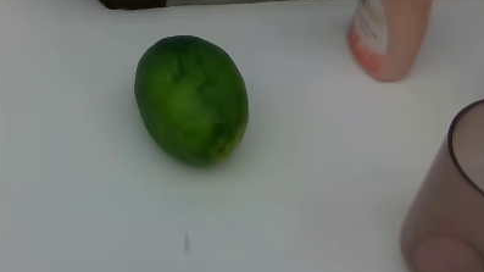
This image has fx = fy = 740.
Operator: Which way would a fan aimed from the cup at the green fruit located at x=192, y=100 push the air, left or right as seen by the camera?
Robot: Left.
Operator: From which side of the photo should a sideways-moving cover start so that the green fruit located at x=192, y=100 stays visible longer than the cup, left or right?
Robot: Right.
